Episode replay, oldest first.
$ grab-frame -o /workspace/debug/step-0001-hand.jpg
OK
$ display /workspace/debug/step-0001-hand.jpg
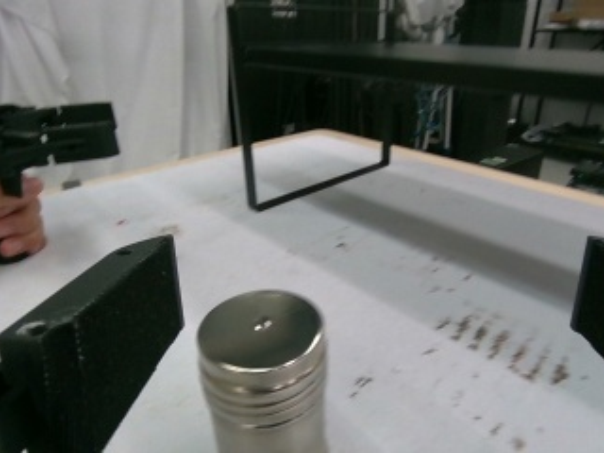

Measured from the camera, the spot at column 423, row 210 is forty centimetres away.
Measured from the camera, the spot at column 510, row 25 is two hundred eleven centimetres away.
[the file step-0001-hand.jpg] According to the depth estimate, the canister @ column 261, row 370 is twelve centimetres from the camera.
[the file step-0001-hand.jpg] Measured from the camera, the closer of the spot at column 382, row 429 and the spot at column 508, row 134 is the spot at column 382, row 429.
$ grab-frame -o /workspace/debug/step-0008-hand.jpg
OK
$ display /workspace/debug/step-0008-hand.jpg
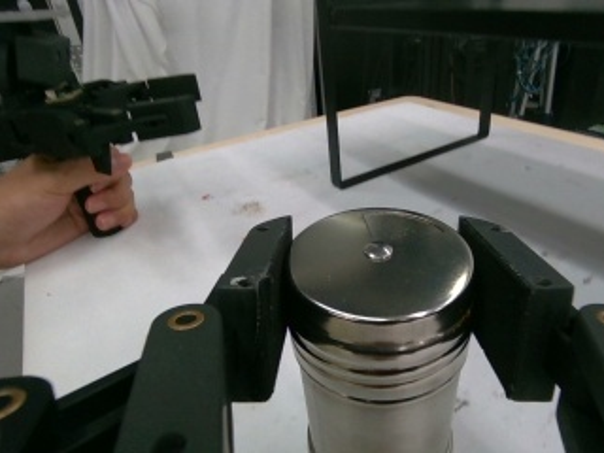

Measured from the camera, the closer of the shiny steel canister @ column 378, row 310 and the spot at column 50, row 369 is the shiny steel canister @ column 378, row 310.
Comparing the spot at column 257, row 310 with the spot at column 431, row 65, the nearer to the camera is the spot at column 257, row 310.
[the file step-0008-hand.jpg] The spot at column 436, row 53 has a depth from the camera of one hundred twenty-seven centimetres.
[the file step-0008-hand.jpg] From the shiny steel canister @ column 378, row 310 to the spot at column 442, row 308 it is one centimetre.
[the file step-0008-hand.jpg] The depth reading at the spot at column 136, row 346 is twenty-three centimetres.
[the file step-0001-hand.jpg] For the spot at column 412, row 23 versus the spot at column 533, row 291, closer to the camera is the spot at column 533, row 291.
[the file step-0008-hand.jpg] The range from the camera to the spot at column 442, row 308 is seven centimetres.
